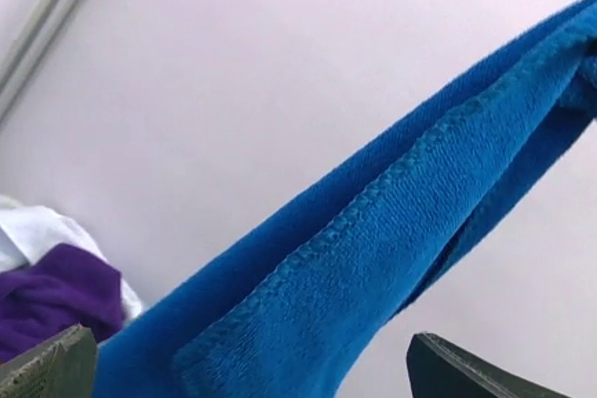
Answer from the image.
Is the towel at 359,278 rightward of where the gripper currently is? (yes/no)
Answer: Yes.
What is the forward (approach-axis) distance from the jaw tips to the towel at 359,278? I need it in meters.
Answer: Approx. 0.017m.
